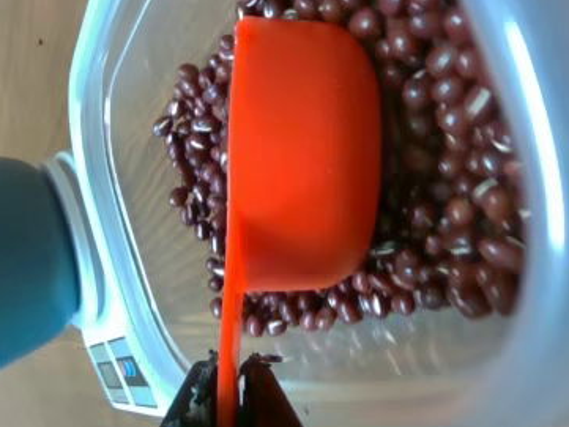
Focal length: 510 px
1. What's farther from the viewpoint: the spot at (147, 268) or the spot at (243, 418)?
The spot at (147, 268).
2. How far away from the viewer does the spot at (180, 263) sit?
Roughly 12.2 inches.
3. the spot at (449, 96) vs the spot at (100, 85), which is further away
The spot at (100, 85).
